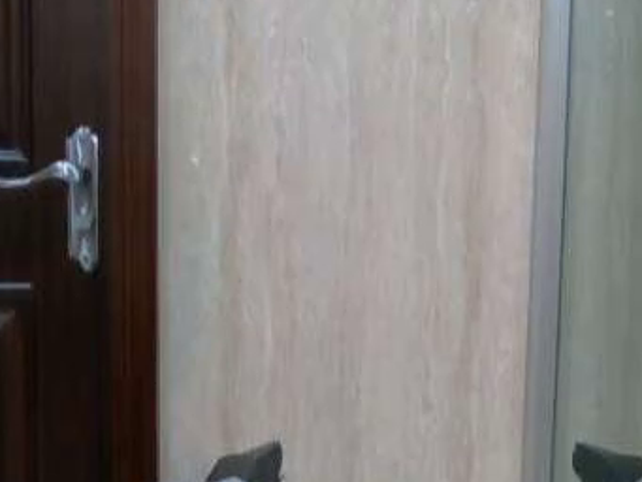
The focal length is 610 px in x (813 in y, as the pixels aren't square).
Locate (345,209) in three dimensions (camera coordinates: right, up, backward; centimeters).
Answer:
(3.8, 3.4, -86.6)

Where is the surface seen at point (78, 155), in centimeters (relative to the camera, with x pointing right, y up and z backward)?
(-34.4, 9.3, -92.5)

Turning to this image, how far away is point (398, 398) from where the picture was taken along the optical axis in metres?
0.890

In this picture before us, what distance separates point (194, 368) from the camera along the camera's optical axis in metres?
0.861

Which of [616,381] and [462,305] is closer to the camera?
[616,381]

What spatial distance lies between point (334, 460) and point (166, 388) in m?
0.247

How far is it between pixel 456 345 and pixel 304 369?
0.749 feet

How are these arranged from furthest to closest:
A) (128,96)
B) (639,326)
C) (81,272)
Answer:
(81,272), (128,96), (639,326)

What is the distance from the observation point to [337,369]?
879 millimetres

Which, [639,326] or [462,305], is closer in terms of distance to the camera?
[639,326]

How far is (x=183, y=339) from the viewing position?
33.75 inches

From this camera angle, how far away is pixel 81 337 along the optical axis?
94.8 centimetres

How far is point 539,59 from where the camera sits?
87.1cm

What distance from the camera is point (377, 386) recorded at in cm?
88.6

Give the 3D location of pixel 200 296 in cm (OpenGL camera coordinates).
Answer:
(-16.0, -5.6, -85.6)

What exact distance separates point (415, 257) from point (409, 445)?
0.213 m

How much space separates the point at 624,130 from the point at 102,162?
0.725 m

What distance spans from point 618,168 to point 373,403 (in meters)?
0.419

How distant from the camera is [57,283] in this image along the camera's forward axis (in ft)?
3.092

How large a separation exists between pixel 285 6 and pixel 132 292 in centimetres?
35.0

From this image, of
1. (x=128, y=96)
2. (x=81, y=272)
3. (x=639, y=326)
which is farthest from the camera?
(x=81, y=272)

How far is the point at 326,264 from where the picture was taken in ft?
2.849

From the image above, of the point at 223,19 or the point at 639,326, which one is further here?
the point at 223,19
